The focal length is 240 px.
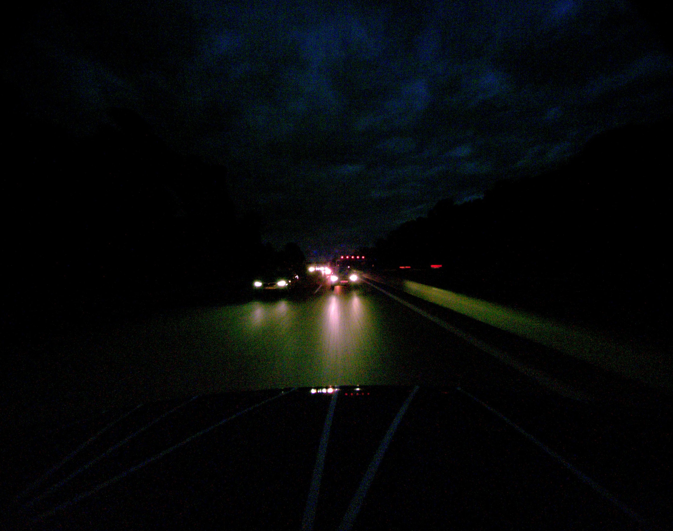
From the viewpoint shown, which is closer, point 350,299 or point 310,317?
point 310,317

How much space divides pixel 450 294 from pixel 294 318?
204 inches

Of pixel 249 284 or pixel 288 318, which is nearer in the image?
pixel 288 318

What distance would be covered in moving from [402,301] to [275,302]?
5918mm

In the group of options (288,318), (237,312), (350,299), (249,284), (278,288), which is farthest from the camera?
(249,284)

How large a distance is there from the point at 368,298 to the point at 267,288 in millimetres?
5583

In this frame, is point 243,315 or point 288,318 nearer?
point 288,318

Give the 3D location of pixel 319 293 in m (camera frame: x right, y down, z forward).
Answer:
(-1.11, 1.53, 14.47)

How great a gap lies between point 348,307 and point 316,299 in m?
2.74

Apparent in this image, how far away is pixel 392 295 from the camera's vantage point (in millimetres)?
12191

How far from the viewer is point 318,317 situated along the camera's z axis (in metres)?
7.73

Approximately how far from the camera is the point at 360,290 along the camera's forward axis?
15.0 m

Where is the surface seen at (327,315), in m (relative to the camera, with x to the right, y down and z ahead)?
(-0.36, 1.60, 7.99)

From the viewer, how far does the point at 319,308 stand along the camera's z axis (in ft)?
30.6

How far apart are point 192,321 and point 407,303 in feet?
26.0

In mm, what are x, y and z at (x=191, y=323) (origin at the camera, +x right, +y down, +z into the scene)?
(-4523, 1718, 7316)

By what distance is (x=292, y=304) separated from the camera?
1052 centimetres

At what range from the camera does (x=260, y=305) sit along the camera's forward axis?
10.5 meters

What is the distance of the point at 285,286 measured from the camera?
43.2 ft

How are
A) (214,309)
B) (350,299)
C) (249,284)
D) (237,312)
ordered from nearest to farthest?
(237,312) < (214,309) < (350,299) < (249,284)

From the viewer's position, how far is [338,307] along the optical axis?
941 cm

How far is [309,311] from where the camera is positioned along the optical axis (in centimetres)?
871

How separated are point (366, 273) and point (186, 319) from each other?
78.5 feet
